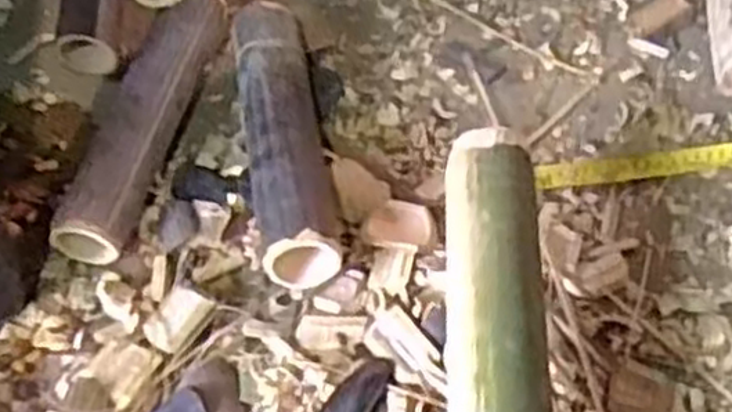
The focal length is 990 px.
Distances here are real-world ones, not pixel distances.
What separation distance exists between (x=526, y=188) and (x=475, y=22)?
275 millimetres

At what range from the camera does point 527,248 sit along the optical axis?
2.072 feet

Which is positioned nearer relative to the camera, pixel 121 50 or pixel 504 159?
pixel 504 159

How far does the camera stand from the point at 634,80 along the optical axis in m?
0.829

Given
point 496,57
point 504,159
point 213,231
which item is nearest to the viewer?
point 504,159

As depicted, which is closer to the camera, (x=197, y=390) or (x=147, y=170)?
(x=197, y=390)

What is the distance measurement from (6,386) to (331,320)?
23.7cm

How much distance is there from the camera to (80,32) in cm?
80.5

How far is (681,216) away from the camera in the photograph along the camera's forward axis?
2.462 ft

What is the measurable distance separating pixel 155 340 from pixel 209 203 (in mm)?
119

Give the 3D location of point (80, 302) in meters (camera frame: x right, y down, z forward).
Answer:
(-0.214, 0.072, 0.750)

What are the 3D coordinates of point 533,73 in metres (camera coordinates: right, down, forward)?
(0.144, -0.113, 0.844)

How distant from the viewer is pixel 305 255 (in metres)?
0.722

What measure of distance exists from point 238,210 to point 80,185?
118 millimetres

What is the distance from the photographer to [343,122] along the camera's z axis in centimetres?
82.6

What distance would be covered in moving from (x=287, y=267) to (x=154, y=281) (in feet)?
0.361

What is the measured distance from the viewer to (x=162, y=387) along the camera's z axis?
27.35 inches

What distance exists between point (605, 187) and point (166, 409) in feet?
1.221

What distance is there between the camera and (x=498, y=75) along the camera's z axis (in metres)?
0.843

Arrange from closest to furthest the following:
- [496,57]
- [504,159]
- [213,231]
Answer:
[504,159] < [213,231] < [496,57]

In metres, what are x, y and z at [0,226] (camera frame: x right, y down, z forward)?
(-0.279, 0.015, 0.769)

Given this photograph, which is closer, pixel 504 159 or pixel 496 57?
pixel 504 159

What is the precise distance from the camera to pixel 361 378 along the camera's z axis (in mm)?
682
